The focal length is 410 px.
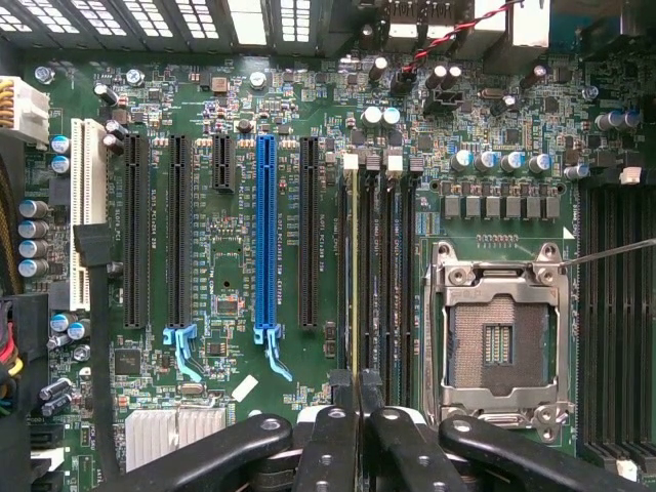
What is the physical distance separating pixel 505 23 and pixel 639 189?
11.1 centimetres

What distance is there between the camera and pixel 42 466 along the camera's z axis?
18.0cm

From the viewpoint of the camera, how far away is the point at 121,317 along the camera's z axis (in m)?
0.193

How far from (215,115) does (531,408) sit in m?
0.215

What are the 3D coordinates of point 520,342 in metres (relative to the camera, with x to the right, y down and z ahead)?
(0.098, 0.047, 0.203)

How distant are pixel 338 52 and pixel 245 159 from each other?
0.232 ft

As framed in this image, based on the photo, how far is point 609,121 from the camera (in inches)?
8.10

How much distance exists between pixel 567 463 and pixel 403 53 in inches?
7.24

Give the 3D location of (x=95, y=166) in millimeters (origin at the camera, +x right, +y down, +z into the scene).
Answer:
(-105, -39, 182)

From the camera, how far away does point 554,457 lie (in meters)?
0.089

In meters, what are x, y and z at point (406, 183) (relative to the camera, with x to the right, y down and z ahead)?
(0.039, -0.033, 0.197)

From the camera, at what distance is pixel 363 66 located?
7.92 inches

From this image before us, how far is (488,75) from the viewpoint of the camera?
0.206 meters

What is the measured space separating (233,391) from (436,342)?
0.337 ft

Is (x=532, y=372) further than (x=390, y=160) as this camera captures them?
Yes

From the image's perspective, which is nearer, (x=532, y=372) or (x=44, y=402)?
(x=44, y=402)

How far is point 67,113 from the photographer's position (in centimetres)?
19.1

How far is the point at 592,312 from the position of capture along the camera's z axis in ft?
0.681

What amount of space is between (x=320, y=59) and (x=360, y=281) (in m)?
0.112

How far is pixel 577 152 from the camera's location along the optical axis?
0.208m

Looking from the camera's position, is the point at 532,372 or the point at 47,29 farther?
the point at 532,372
